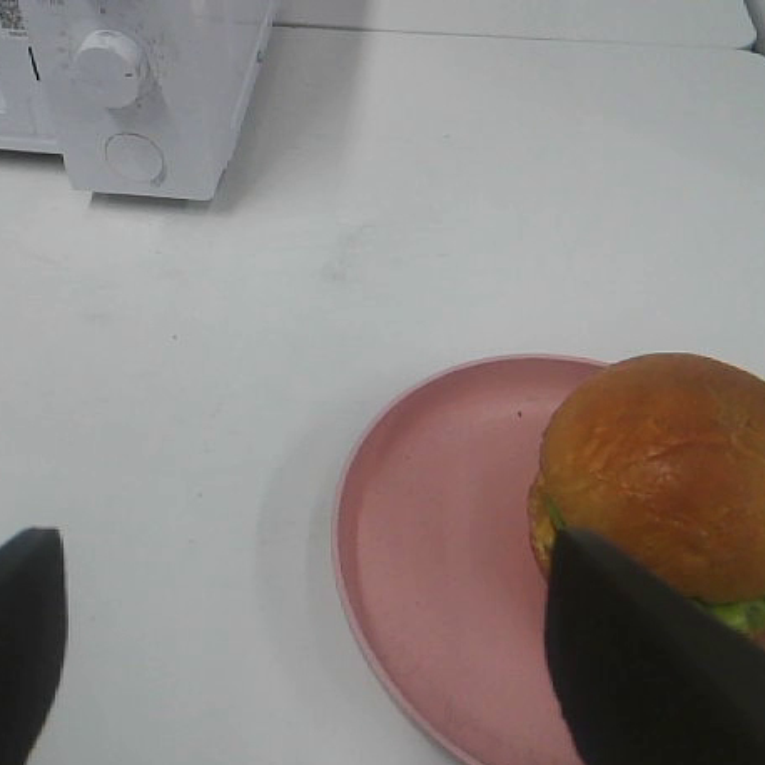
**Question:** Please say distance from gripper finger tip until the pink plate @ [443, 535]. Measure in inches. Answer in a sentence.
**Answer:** Measured from the fingertips, the pink plate @ [443, 535] is 11 inches away.

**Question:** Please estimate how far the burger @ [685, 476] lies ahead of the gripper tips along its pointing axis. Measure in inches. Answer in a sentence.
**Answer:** Ignoring sideways offset, the burger @ [685, 476] is ahead of the fingertips along the gripper's axis by 6 inches.

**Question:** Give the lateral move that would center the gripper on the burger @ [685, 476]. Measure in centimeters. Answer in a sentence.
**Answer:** The side offset from the fingertips to the burger @ [685, 476] works out to 14 centimeters right.

